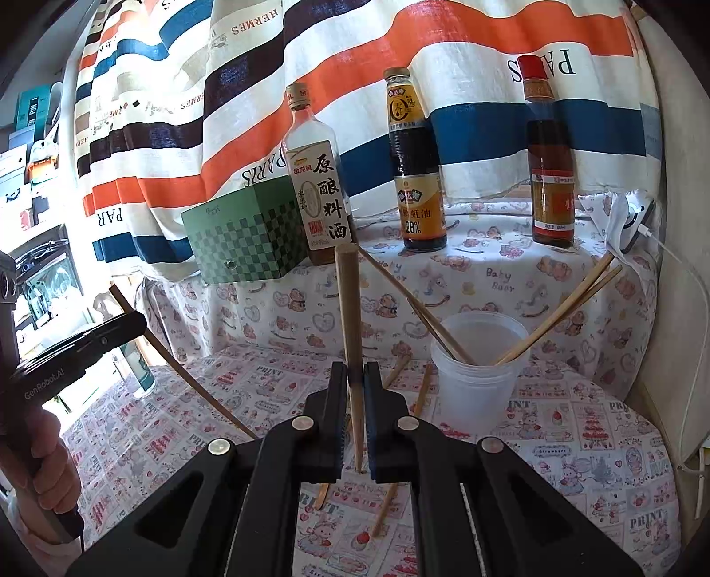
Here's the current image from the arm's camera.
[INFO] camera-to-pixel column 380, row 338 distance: 38.1 centimeters
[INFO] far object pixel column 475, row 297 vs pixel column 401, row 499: pixel column 475, row 297
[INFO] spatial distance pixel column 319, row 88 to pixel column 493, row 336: 38.7 centimeters
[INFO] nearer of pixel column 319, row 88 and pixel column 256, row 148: pixel column 319, row 88
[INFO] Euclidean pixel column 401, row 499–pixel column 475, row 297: 23.7 centimeters
